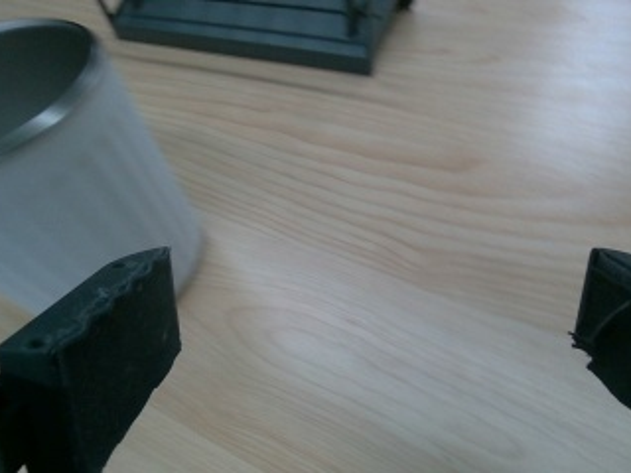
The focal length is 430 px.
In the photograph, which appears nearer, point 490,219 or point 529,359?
point 529,359

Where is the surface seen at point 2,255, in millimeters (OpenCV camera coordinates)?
(-95, 6, 136)

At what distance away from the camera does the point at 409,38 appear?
0.988 ft

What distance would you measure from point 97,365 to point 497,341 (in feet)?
0.48

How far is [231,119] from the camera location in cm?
27.6

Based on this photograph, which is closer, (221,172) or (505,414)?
(505,414)

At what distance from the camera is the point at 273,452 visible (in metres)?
0.16

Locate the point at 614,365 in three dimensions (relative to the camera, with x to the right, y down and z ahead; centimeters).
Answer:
(5.5, 2.4, 7.5)

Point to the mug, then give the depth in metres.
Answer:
[32, 168], 0.122 metres

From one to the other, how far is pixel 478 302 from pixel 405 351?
0.04 metres

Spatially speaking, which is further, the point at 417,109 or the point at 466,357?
the point at 417,109

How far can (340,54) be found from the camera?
0.900 ft

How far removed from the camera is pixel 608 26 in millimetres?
273

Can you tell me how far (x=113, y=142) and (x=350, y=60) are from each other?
0.18 meters

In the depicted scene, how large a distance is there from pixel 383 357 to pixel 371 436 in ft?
0.10

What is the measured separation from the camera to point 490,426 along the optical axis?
0.486ft

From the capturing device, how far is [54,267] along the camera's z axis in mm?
147

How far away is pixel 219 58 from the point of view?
32.1cm
